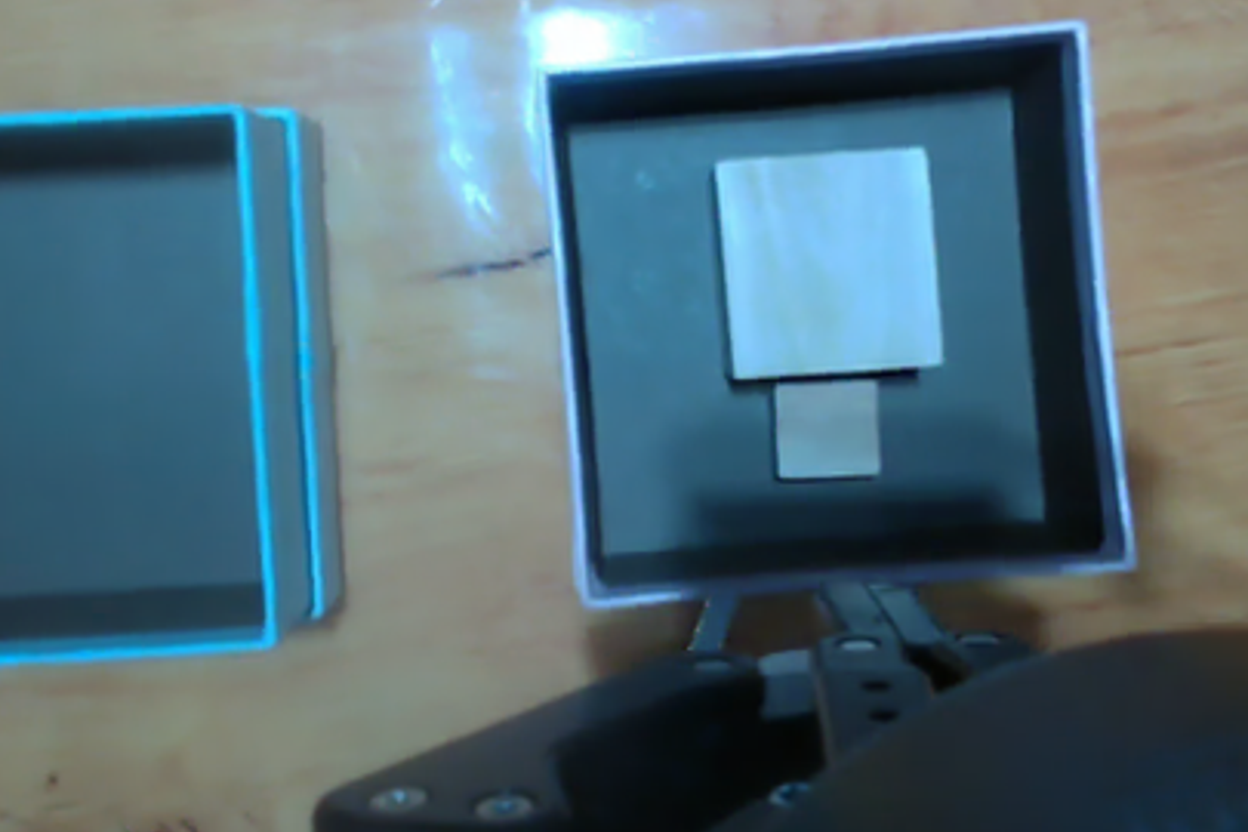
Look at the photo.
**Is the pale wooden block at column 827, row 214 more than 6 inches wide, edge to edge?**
nope

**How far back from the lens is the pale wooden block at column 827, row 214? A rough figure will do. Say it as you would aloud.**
fifteen inches

